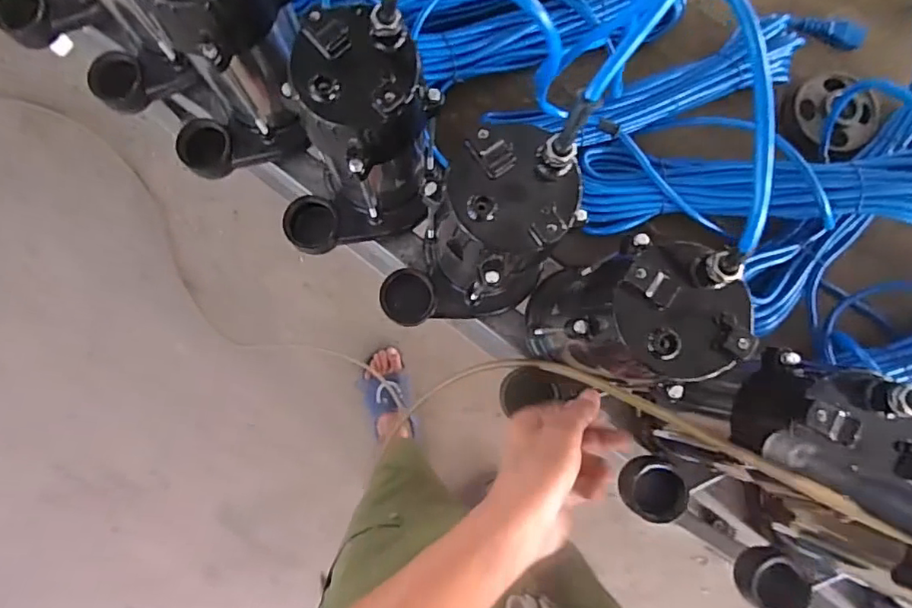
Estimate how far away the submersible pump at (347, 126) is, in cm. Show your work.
Edge pixels: (355, 5), (355, 243)
Real span ≈ 19.3 cm
Span in pixels = 243 − 5 = 238 px
Focal length ≈ 550 px
Depth = focal length × real span ÷ span in pixels = 550 × 19.3 ÷ 238 = 44.6 cm
